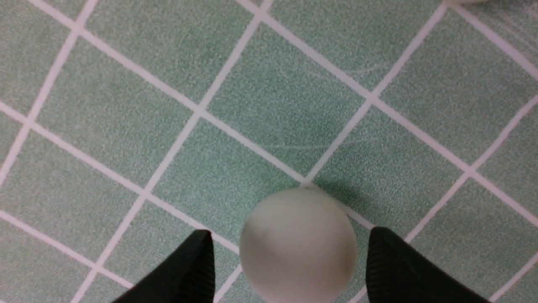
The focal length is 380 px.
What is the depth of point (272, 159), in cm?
14.3
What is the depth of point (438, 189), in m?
0.148
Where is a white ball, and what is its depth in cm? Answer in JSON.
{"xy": [297, 242], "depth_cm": 11.4}
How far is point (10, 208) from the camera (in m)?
0.148
